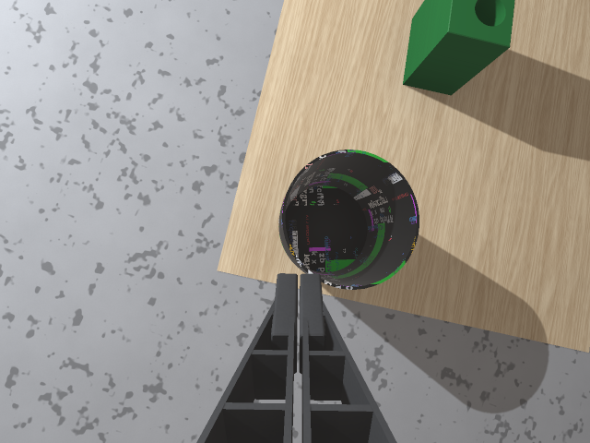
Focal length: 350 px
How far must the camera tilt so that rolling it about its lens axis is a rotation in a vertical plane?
approximately 82°
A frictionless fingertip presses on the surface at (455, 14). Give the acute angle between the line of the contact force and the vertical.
approximately 1°
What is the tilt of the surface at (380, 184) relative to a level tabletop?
approximately 89°
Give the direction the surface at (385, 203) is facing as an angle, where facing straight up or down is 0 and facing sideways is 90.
approximately 88°
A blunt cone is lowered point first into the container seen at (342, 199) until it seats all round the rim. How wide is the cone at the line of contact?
approximately 7.7 cm
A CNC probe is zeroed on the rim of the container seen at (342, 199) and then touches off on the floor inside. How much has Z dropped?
approximately 8.0 cm
